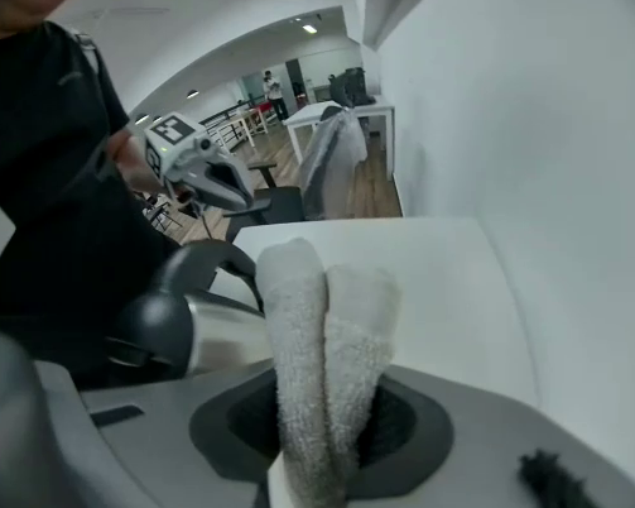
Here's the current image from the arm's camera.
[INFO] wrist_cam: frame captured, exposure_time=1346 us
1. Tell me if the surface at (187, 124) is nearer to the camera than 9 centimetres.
No
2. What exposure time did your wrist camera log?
The logged exposure time was 1346 us.
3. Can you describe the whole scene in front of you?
I'm looking over a white table beside a white wall, with a pale fluffy cloth close to me. On the left, someone in a black top is near a white and grey handheld device, with a black chair and a kettle-like dark and silver object nearby. Behind them is a room with a wood-look floor, white tables and another person standing in the distance.
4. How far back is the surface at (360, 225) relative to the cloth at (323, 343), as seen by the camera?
Approx. 35 centimetres
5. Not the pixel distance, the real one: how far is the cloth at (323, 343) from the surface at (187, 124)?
Approx. 34 centimetres
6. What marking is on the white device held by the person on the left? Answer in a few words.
Black-and-white square tags
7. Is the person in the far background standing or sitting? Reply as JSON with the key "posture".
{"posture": "standing"}
